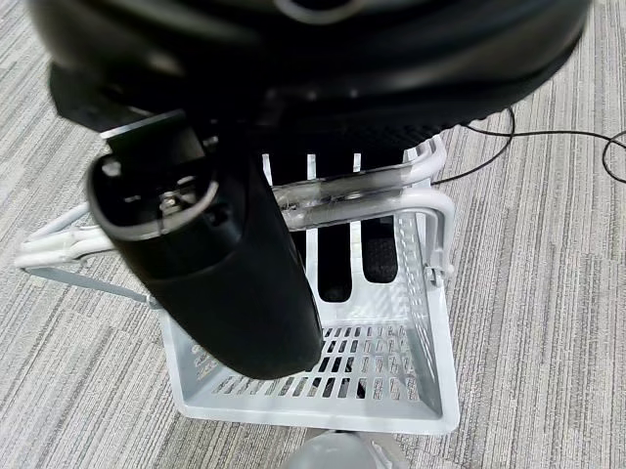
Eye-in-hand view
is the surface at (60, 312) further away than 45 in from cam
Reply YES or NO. NO.
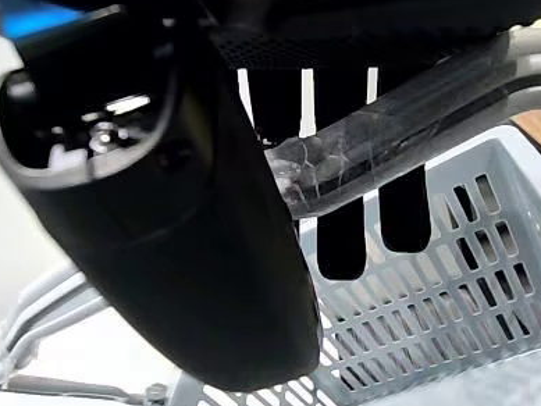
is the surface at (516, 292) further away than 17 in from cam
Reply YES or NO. NO.
